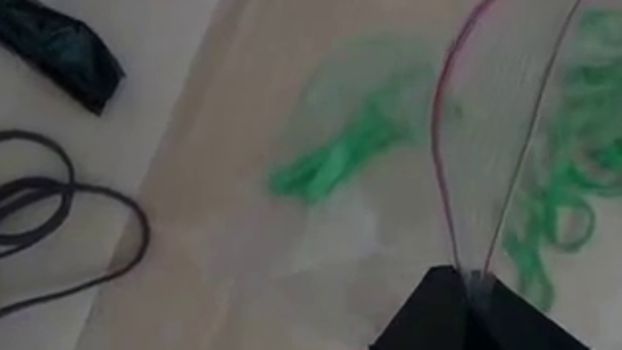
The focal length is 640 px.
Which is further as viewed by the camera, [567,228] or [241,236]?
[567,228]

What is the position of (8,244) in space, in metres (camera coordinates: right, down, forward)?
(-0.089, 0.021, 0.204)

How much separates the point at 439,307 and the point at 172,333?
16.0 cm

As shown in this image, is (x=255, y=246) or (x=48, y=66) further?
(x=255, y=246)

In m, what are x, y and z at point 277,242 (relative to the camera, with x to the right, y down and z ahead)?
(-0.011, 0.024, 0.235)

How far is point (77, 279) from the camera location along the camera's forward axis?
0.216 metres

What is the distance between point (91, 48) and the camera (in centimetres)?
19.9

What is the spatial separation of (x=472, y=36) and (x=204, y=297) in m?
0.143

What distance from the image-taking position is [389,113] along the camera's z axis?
0.245m

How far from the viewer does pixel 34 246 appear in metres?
0.212

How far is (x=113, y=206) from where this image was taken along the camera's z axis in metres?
0.218

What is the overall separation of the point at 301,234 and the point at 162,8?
90 mm

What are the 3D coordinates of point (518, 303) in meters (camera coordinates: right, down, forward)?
(0.028, 0.018, 0.085)

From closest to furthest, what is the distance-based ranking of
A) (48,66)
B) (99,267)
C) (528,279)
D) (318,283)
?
1. (48,66)
2. (99,267)
3. (318,283)
4. (528,279)

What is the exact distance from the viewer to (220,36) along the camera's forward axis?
224mm

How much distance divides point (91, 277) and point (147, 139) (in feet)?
0.157

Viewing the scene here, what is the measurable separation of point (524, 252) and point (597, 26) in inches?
4.04

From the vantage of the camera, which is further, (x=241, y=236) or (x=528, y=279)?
(x=528, y=279)

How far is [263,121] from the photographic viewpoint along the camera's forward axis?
0.756 feet

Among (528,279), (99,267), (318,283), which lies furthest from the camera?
(528,279)

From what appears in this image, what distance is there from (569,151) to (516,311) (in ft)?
0.680

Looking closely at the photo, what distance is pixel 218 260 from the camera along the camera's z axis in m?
0.229

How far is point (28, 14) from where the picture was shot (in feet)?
0.632
